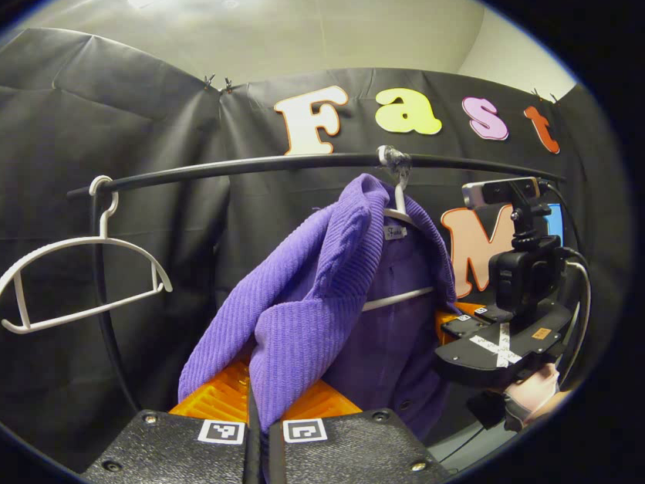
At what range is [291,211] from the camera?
723mm

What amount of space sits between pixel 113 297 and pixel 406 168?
23.38 inches

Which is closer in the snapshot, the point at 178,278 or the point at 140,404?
the point at 140,404

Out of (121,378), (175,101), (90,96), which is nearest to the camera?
(121,378)

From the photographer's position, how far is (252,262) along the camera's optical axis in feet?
2.372

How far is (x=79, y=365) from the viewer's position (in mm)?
263

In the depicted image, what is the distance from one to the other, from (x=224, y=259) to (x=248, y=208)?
0.201 m

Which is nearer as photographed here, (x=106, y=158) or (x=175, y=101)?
(x=106, y=158)

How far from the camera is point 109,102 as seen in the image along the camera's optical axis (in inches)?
13.48

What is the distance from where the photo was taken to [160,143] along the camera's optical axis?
0.528m

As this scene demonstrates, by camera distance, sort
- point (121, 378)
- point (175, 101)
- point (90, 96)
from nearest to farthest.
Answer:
point (121, 378) → point (90, 96) → point (175, 101)

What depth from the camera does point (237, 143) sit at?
79.2 cm

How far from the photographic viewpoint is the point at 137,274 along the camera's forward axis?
1.437 ft

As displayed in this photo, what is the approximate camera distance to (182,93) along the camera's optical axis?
0.609 meters

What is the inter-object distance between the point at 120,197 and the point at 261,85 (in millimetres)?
781

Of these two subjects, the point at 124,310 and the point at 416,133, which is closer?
the point at 124,310

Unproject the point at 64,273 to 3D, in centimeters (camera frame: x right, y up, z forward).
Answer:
(-48.5, -7.4, 27.3)

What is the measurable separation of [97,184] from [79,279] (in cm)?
29.7

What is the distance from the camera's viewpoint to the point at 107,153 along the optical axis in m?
0.367

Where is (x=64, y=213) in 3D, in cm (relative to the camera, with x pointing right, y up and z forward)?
(-47.9, 6.5, 27.0)

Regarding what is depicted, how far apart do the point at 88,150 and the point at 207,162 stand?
1.411 feet

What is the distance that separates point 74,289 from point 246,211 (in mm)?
557

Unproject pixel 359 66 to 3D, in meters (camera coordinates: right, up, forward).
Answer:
(0.207, 0.792, 0.758)
